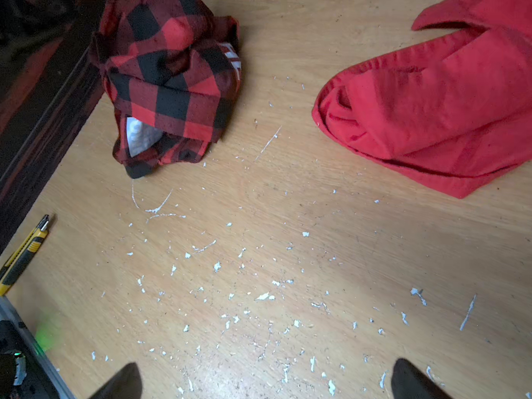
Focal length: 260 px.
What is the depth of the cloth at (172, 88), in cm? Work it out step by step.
True size ≈ 18.4 cm
Endpoints: (104, 88), (238, 88)
Size in the image = 238 − 104 = 134 px
Depth = focal length × true size ÷ size in the image = 260 × 18.4 ÷ 134 = 35.7 cm
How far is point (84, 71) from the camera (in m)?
0.575
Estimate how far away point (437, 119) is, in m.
0.215
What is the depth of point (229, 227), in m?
0.330
